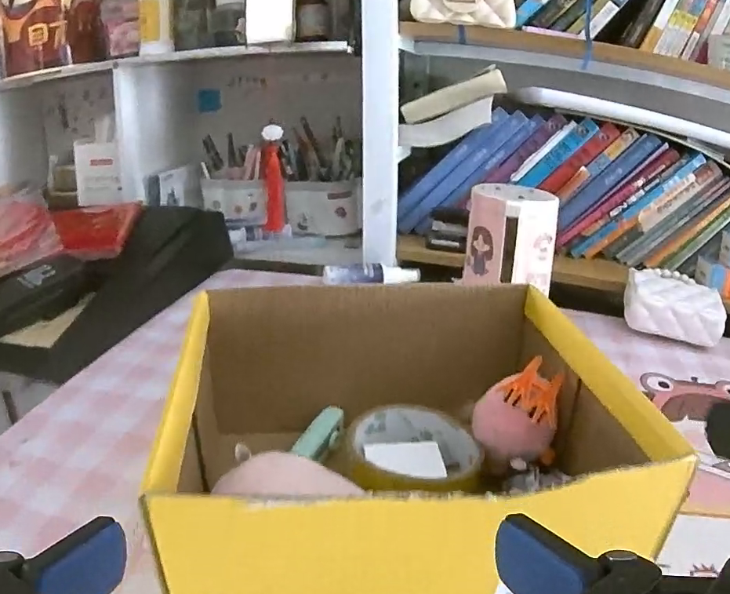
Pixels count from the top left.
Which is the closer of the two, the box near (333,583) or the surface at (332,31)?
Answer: box near (333,583)
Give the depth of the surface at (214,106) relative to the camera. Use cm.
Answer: 101.7
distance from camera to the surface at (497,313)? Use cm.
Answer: 41.6
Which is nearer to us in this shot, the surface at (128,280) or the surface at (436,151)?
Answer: surface at (128,280)
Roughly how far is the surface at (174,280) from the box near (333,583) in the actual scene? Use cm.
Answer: 54.7
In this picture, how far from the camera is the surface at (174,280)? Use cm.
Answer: 69.6
